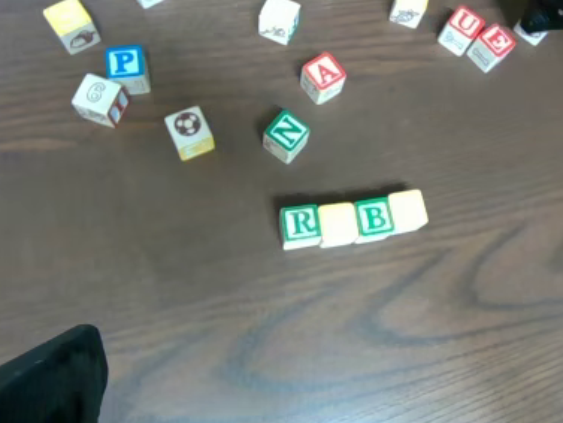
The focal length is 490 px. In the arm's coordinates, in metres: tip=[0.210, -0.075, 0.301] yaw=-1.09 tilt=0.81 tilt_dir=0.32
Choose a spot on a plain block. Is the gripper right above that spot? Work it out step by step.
Plain block: at (188, 129)
Spot straight below the gripper: (268, 353)
Gap right in the image ~ -0.077 m
Gap up in the image ~ 0.173 m
Image right, in the arm's axes = (cos(yaw), sin(yaw)) = (cos(-1.09), sin(-1.09)) = (0.462, -0.887)
Image up, in the arm's axes = (-sin(yaw), cos(yaw)) = (0.887, 0.462)
Move = gap right * image right + gap up * image up = -0.077 * (0.462, -0.887) + 0.173 * (0.887, 0.462) = (0.118, 0.148) m
Target = tip + move = (0.210, -0.075) + (0.118, 0.148) = (0.328, 0.073) m
Length of the move = sqrt(0.118**2 + 0.148**2) = 0.189 m
Lined up (within 0.02 m)? 0.189 >= 0.02, so no
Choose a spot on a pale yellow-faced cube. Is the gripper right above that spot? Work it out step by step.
Pale yellow-faced cube: at (338, 214)
Spot straight below the gripper: (268, 353)
Gap right in the image ~ 0.050 m
Gap up in the image ~ 0.108 m
Image right, in the arm's axes = (cos(yaw), sin(yaw)) = (cos(-1.09), sin(-1.09)) = (0.462, -0.887)
Image up, in the arm's axes = (-sin(yaw), cos(yaw)) = (0.887, 0.462)
Move = gap right * image right + gap up * image up = 0.050 * (0.462, -0.887) + 0.108 * (0.887, 0.462) = (0.119, 0.006) m
Target = tip + move = (0.210, -0.075) + (0.119, 0.006) = (0.329, -0.069) m
Length of the move = sqrt(0.119**2 + 0.006**2) = 0.119 m
Lined up (within 0.02 m)? 0.119 >= 0.02, so no
